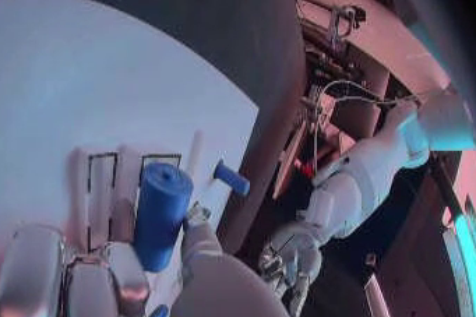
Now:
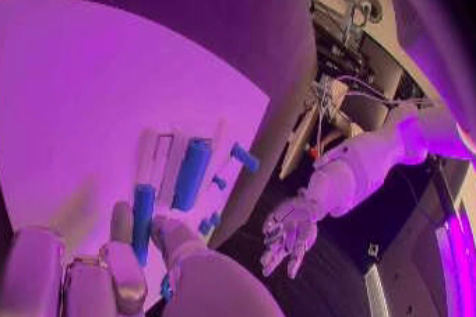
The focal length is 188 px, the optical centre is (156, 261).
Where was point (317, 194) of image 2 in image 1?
[320, 216]
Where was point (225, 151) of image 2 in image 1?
[206, 174]
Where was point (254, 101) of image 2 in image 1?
[243, 111]
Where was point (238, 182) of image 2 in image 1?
[226, 210]
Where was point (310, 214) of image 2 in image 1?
[313, 240]
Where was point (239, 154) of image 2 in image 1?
[225, 175]
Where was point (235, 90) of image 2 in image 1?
[214, 94]
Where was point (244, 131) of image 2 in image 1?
[233, 148]
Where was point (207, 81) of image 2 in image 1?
[171, 80]
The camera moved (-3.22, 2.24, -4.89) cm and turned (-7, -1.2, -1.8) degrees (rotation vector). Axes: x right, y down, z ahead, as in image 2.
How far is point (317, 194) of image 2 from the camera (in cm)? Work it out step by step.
Match in image 1: (320, 216)
Lens distortion: too large to triangulate
Estimated depth ≈ 30.2 cm
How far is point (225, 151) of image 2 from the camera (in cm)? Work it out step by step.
Match in image 1: (206, 174)
Lens distortion: too large to triangulate
Estimated depth ≈ 24.4 cm
